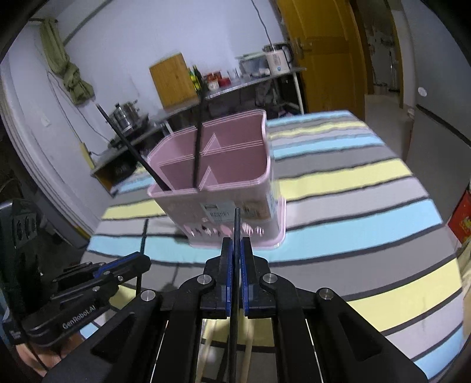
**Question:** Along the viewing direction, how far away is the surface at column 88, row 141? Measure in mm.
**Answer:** About 1140 millimetres from the camera.

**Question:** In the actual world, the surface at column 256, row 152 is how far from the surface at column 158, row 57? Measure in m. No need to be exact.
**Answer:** Best guess: 1.62 metres.

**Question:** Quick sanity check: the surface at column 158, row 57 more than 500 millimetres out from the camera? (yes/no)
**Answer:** Yes

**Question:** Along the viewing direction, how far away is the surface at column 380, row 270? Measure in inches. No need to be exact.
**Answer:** It's about 6 inches away.

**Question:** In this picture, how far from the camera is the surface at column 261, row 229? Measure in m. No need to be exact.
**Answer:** About 0.20 metres from the camera.

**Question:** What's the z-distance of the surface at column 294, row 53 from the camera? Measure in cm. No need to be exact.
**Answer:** 101 centimetres, roughly.

